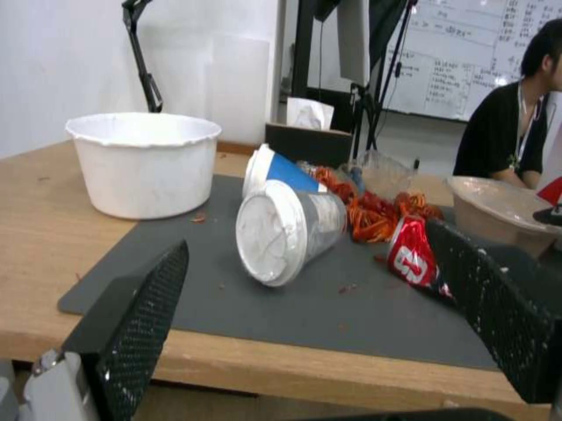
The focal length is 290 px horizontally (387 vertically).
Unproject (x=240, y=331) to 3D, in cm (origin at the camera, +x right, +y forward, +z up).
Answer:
(-3.7, 26.4, -8.2)

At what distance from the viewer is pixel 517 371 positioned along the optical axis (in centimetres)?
7.6

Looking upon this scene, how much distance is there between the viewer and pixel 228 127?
2.638 feet

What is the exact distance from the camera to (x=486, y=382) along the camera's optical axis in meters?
0.246

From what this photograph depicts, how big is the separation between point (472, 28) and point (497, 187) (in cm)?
242.9

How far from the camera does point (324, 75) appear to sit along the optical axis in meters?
2.624

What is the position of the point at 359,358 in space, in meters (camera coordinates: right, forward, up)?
(0.070, 0.253, -0.097)

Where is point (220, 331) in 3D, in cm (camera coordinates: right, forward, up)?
(-5.5, 26.2, -8.1)

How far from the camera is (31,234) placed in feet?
1.193

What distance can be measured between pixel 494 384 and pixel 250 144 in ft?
2.253

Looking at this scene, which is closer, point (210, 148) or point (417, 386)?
point (417, 386)

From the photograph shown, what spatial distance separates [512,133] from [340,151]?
1467mm

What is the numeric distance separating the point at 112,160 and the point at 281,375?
305 mm

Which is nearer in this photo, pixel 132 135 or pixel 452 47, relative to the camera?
pixel 132 135

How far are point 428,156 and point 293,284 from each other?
2.953 metres

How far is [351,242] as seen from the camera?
43.9 cm

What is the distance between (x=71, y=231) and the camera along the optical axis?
379 mm

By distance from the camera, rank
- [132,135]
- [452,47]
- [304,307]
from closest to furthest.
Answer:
[304,307]
[132,135]
[452,47]

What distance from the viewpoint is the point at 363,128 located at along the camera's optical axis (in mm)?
2564

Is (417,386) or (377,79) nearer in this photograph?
(417,386)

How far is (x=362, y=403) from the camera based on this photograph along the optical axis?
0.235 m

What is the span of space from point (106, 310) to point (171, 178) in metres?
0.354

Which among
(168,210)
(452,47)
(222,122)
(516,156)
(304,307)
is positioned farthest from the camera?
(452,47)
